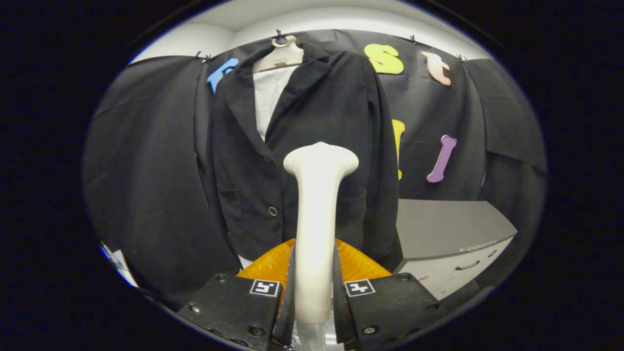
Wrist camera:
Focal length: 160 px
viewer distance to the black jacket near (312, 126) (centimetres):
26.1
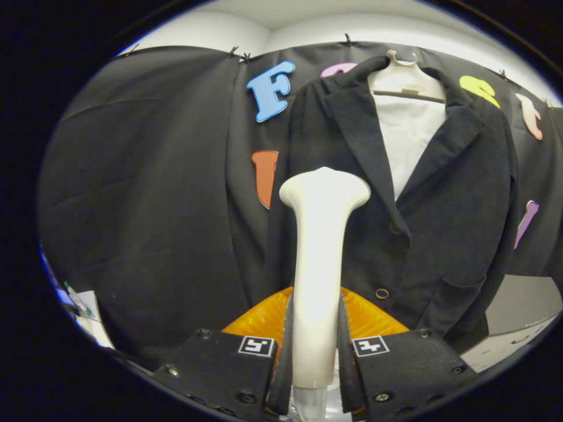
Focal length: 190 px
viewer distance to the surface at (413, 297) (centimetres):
19.7
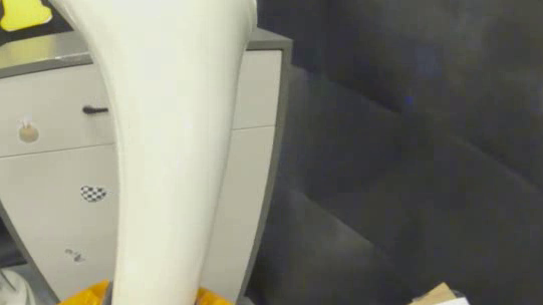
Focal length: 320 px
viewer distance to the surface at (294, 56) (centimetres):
85.0
